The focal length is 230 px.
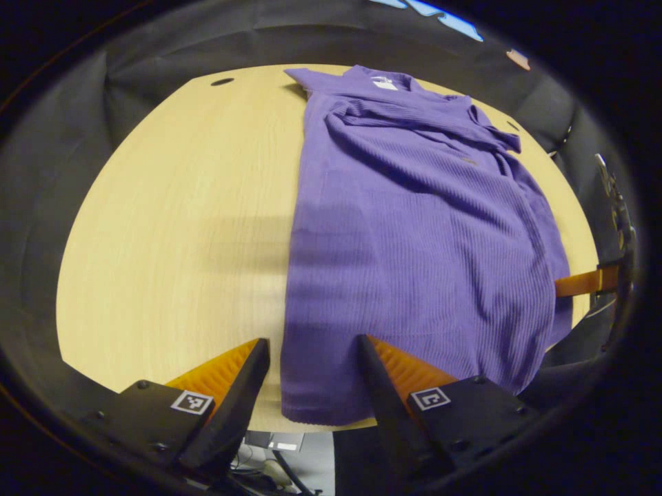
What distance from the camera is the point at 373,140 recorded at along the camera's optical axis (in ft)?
0.739

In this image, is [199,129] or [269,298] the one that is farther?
[199,129]

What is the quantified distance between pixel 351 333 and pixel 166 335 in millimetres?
155

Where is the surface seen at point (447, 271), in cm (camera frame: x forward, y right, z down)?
(16.1, 9.6, 2.1)

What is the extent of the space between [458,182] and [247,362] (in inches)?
10.02

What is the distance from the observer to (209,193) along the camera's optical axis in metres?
0.196

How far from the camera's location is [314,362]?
5.20 inches

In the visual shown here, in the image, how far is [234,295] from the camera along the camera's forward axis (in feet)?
0.514

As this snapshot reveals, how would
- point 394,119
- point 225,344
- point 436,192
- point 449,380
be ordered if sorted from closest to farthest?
point 449,380, point 225,344, point 436,192, point 394,119

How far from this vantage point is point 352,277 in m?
0.157

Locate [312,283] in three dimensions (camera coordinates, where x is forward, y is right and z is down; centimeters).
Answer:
(15.5, -1.3, 2.9)

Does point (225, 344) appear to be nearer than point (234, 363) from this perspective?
No

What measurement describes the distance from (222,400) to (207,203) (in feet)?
0.639

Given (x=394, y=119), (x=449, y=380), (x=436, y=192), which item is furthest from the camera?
(x=394, y=119)

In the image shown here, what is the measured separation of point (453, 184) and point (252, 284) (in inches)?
8.44

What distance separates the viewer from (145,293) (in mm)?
148

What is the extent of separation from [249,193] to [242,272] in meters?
0.089

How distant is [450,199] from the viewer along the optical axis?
0.186 meters

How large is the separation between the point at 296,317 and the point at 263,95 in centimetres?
42.2

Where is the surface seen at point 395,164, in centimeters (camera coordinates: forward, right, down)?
(19.8, 6.5, -9.4)

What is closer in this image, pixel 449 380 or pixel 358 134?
pixel 449 380

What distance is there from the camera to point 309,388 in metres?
0.123

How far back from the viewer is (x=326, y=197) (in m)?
0.186
